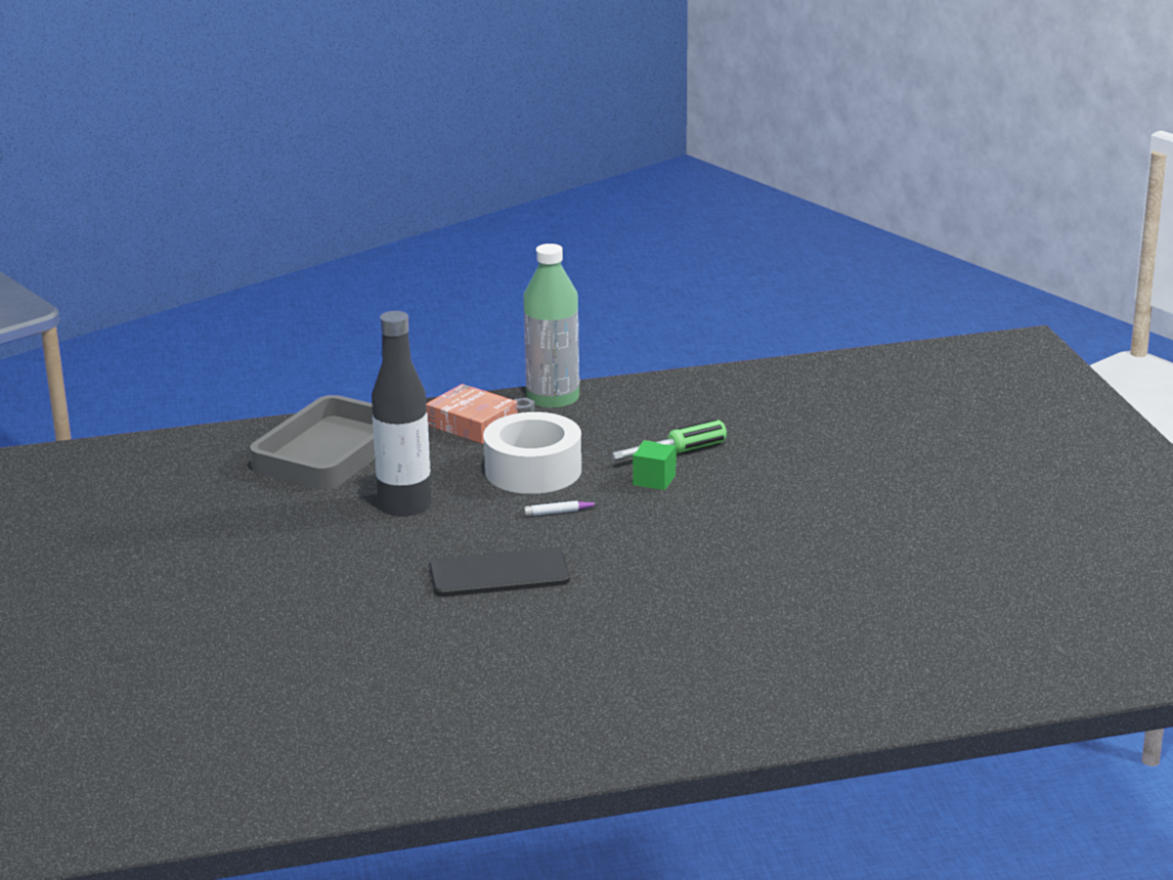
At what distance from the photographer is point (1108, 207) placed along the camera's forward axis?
498.4cm

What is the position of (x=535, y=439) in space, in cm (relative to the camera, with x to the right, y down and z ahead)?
(-6.0, -0.1, 261.8)

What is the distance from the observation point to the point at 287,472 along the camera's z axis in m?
2.574

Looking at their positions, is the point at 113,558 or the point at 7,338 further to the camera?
the point at 7,338

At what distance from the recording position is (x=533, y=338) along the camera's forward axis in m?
2.710

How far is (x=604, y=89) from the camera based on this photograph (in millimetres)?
5811

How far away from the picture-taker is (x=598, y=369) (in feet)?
15.947

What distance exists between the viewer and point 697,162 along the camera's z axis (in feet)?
19.752

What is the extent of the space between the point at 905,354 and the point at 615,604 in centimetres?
71.9

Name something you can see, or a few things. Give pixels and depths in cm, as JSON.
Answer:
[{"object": "tray", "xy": [318, 444], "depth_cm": 265.6}]

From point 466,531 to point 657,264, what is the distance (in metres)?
2.980

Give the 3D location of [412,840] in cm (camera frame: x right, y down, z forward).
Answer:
(-15.6, 35.9, 200.4)

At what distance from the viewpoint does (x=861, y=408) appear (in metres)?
2.729

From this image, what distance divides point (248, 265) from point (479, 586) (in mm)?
3072

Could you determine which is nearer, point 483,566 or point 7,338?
point 483,566

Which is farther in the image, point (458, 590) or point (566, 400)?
point (566, 400)

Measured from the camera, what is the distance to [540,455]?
252.4 cm

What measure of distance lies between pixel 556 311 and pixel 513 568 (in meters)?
0.427
